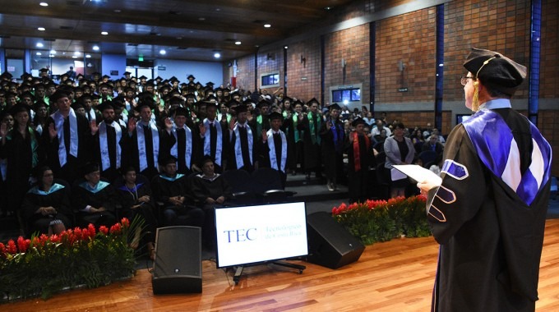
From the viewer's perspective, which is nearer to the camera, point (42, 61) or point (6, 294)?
point (6, 294)

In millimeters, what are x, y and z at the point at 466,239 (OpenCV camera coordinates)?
(677, 302, 1678)

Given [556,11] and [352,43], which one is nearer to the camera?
[556,11]

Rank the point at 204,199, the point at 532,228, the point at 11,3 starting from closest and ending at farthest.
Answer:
the point at 532,228 → the point at 204,199 → the point at 11,3

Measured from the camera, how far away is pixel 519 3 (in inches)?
384

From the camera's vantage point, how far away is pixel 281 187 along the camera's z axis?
6516 millimetres

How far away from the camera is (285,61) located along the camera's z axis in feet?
62.6

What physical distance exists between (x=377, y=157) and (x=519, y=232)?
22.0ft

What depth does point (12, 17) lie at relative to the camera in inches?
589

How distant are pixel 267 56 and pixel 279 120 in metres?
13.7

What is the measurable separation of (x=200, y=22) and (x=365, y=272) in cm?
1427

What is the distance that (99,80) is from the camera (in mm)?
13023

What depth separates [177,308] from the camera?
3379 mm

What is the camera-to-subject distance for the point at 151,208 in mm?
5281

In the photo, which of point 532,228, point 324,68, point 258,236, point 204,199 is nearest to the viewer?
point 532,228

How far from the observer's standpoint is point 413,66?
1241 cm

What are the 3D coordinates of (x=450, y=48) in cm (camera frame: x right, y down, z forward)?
(419, -265, 1138)

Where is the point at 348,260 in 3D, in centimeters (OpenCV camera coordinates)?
(65, 99, 439)

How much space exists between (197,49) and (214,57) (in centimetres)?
260

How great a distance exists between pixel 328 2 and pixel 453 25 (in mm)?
4370

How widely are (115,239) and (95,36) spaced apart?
53.6 ft

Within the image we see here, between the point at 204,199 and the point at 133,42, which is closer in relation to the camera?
the point at 204,199

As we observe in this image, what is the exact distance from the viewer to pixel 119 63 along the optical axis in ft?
71.7
